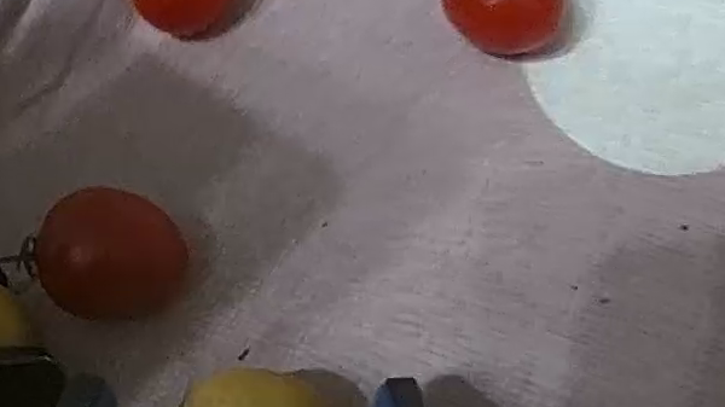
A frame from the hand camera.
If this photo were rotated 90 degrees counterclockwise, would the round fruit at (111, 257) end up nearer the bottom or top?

bottom

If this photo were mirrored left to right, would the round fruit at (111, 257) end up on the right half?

yes

